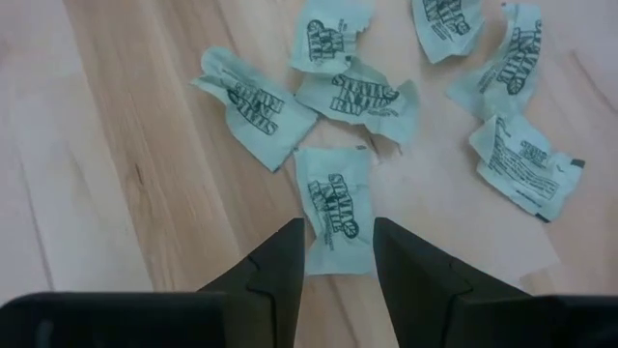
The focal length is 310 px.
**the pale green Stevia packet at (271, 122), width
(in centimetres)**
3.1cm

**What is the maximum extent of the pale green Stevia packet at (271, 122), in centimetres?**
5.8cm

**How far away from the viewer does the pale green Stevia packet at (271, 122) sit, in centimetres?**
15.4cm

